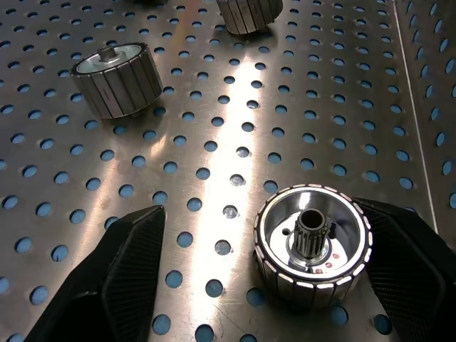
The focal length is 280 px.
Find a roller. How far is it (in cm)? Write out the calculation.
Pixel: (313, 246)
Opposite edges: (282, 299), (336, 190)
Size in the image = √((336 − 282)² + (299 − 190)²) = 122 px
Real size ≈ 4.0 cm
Distance = focal length × real size ÷ size in the image = 280 × 4.0 ÷ 122 = 9.2 cm
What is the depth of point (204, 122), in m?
0.149
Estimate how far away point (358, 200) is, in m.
0.094
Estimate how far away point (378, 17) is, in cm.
20.2
